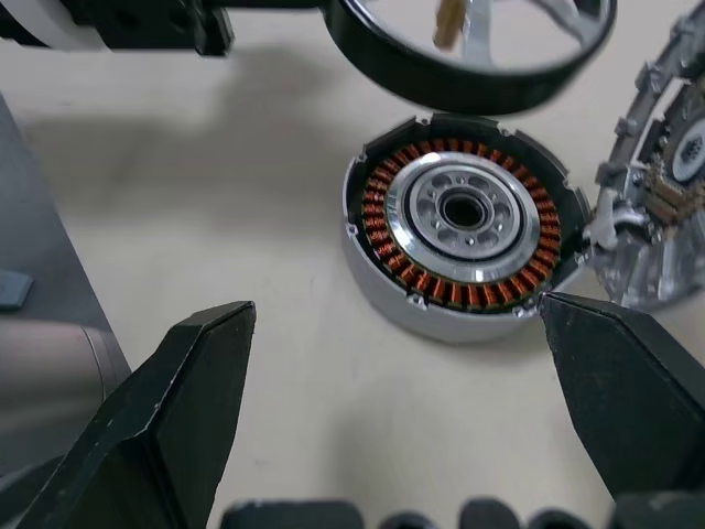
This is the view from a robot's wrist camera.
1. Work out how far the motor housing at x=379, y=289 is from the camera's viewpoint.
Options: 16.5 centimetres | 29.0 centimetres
16.5 centimetres
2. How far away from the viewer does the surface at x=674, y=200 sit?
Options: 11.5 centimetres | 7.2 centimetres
11.5 centimetres
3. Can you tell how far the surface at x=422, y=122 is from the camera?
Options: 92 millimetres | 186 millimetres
186 millimetres
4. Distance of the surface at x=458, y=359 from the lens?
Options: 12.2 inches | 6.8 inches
6.8 inches
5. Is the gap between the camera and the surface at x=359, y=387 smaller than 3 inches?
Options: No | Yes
No
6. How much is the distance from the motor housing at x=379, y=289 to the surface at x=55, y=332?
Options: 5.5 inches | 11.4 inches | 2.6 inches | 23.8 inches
11.4 inches
